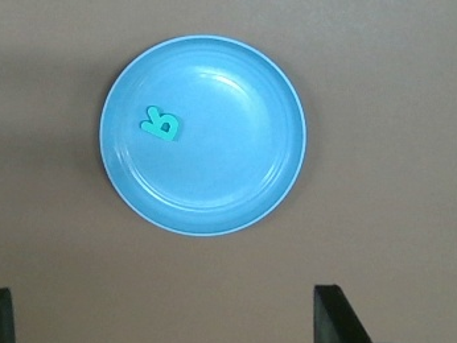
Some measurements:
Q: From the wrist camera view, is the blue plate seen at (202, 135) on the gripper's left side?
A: No.
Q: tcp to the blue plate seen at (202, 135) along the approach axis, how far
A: About 34.5 centimetres along the axis.
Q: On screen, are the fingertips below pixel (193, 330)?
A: No.
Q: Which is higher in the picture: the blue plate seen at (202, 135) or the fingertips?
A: The blue plate seen at (202, 135) is higher in the picture.
